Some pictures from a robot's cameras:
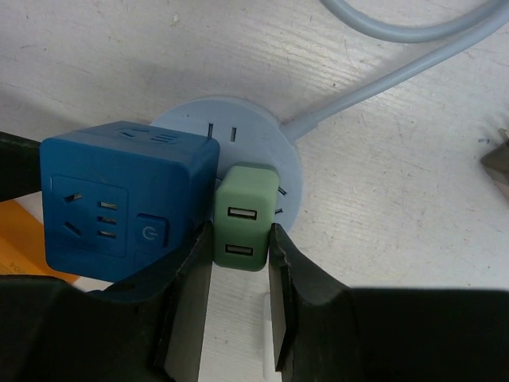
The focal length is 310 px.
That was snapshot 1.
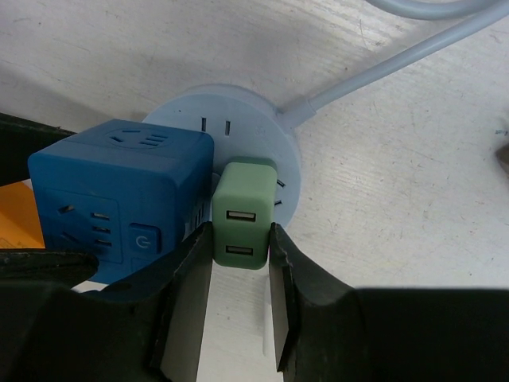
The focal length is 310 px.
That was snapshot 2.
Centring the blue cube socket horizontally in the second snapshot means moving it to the right.
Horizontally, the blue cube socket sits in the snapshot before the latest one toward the left.
